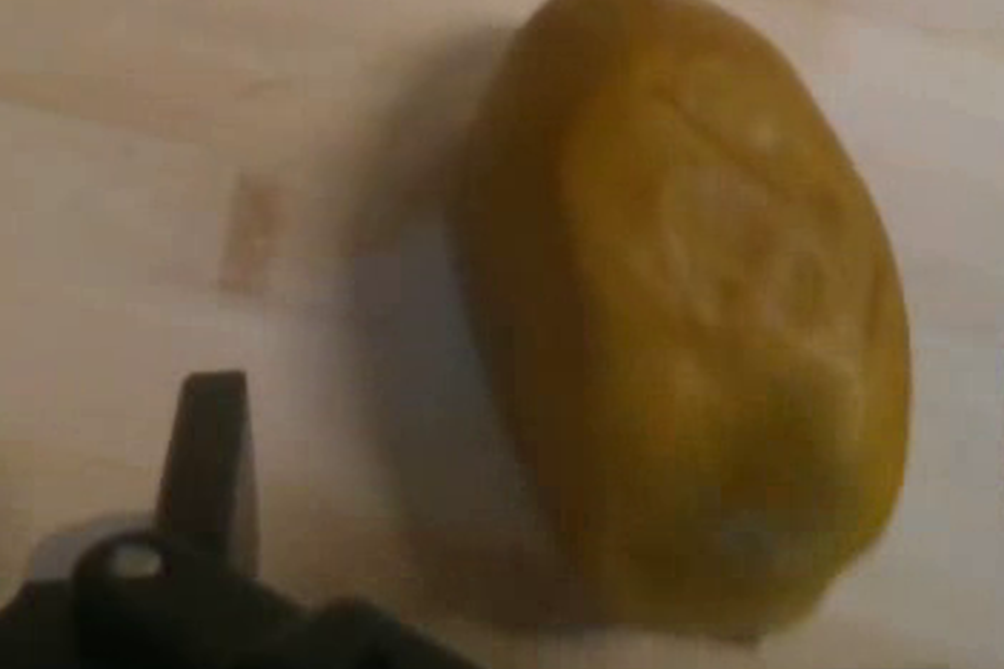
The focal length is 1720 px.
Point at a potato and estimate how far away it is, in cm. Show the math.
Pixel: (696, 290)
Edges: (487, 366), (887, 239)
Size in the image = sqrt((887 - 487)^2 + (366 - 239)^2) = 420 px
Physical size ≈ 5.6 cm
Depth = focal length * physical size / size in the image = 1720 * 5.6 / 420 = 22.9 cm
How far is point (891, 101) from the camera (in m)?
0.29
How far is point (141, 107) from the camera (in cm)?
26.5
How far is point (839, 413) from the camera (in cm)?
21.4
